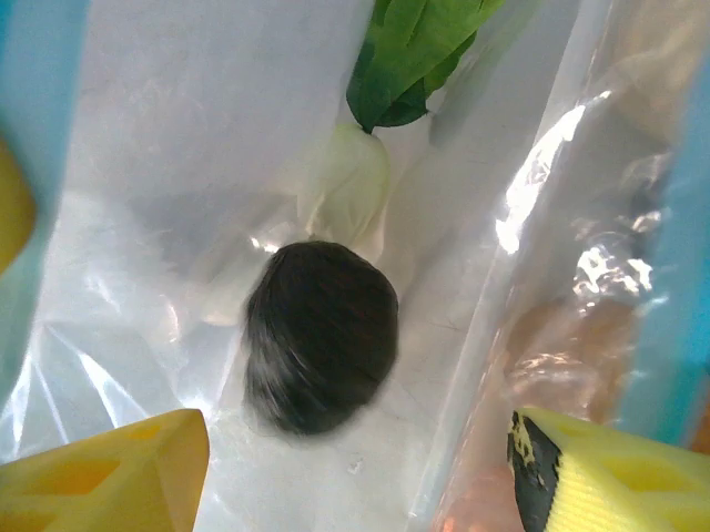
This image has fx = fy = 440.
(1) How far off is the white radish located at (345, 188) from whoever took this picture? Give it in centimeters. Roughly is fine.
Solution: 18 cm
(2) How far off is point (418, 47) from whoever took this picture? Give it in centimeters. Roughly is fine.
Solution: 16 cm
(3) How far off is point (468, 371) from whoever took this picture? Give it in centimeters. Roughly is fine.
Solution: 21 cm
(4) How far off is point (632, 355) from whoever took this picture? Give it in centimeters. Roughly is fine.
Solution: 18 cm
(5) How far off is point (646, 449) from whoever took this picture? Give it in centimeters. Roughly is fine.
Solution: 7 cm
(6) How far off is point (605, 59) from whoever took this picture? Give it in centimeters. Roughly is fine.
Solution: 19 cm
